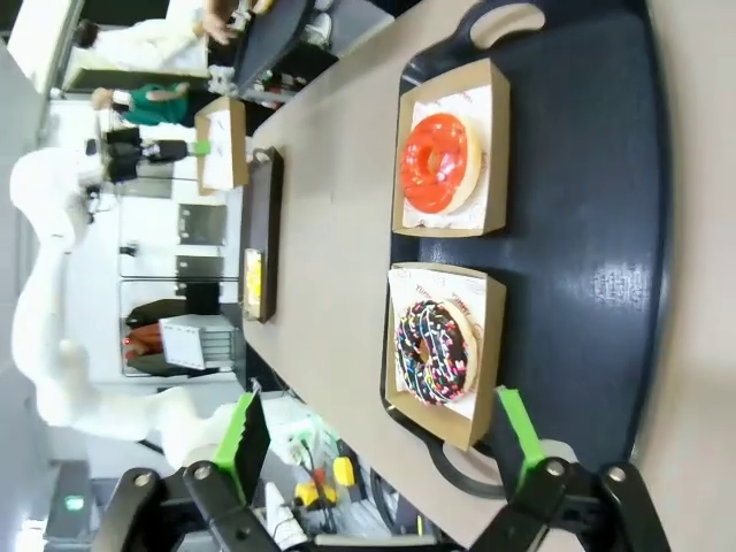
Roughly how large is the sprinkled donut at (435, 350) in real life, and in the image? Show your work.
True size ~ 8.9 cm
Opposite edges: (419, 302), (451, 399)
Size in pixels = sqrt((451 - 419)**2 + (399 - 302)**2) = 102 px
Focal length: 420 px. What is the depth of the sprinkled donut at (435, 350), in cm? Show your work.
Depth = focal length * true size / size in pixels = 420 * 8.9 / 102 = 36.6 cm
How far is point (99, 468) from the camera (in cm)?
385.0
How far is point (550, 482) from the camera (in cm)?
8.9
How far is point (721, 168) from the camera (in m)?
0.174
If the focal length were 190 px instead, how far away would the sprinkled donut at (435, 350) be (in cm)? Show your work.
Depth = focal length * true size / size in pixels = 190 * 8.9 / 102 = 16.6 cm
